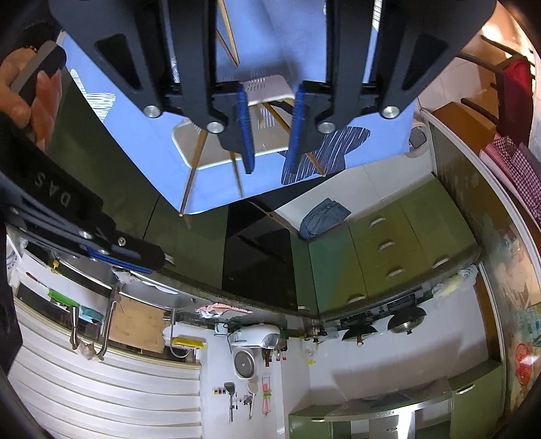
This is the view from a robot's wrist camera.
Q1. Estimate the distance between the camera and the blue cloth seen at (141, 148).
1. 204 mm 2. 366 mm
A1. 2

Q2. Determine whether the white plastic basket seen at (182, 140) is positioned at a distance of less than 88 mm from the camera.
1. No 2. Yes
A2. 1

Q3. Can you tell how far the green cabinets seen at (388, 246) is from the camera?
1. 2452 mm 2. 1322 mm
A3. 2

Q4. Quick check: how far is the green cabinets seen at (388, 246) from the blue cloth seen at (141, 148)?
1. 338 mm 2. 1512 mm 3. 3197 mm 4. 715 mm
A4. 2

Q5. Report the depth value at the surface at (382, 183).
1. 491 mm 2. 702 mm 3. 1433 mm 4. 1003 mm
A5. 3

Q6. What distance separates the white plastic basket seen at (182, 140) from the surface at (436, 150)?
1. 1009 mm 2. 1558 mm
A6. 2

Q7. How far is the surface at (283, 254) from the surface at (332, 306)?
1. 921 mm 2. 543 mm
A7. 2

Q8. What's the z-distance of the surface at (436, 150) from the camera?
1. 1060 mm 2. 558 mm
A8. 1

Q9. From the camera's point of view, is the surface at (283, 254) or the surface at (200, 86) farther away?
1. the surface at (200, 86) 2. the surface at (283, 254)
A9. 2

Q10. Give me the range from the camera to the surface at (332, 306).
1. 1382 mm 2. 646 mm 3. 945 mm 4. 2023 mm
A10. 1

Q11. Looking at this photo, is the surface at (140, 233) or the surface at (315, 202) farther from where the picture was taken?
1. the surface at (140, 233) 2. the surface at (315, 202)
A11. 2

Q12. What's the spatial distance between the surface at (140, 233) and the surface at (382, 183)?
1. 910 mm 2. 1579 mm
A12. 2

